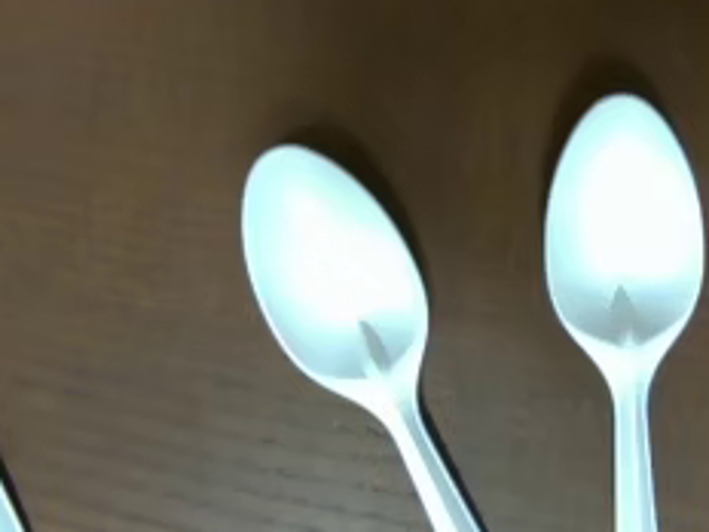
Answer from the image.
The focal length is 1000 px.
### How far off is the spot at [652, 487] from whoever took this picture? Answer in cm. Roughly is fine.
24 centimeters

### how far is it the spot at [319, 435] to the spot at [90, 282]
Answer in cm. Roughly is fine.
7 centimeters

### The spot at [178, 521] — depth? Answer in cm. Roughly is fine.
25 centimeters

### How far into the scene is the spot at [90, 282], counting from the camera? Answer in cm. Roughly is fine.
25 centimeters

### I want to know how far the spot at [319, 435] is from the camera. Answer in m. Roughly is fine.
0.24 meters

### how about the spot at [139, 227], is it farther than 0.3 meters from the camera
no

